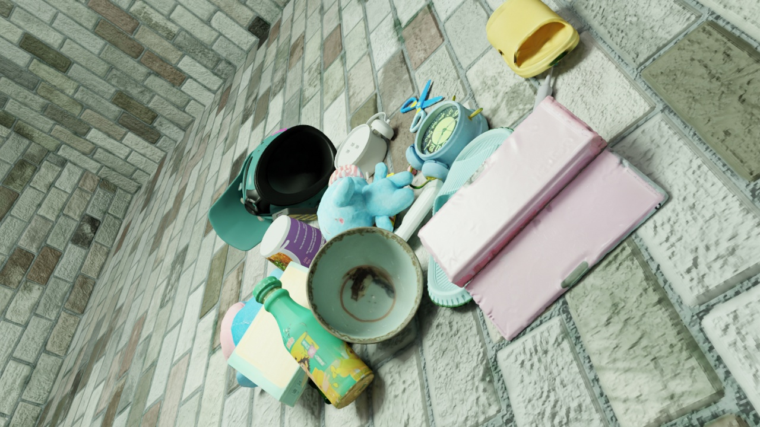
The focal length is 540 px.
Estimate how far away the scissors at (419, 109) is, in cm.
104.4
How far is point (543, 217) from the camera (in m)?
0.592
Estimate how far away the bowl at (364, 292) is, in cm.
77.0
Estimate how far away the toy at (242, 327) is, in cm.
101.6
